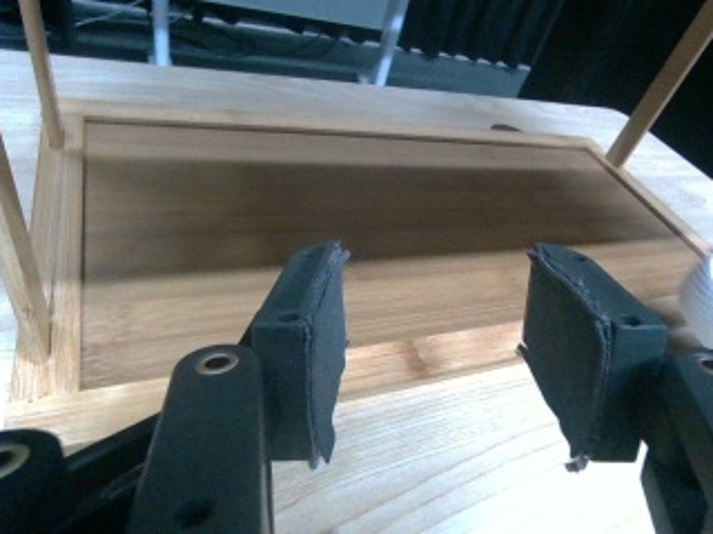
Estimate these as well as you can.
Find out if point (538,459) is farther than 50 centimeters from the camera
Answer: No.
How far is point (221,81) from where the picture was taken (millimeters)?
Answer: 393 millimeters.
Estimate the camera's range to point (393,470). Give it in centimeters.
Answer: 19.3 centimeters.
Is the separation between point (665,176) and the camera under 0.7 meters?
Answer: Yes.
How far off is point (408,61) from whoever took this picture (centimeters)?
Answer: 220.8 centimeters.
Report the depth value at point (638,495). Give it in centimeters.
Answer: 20.9 centimeters.
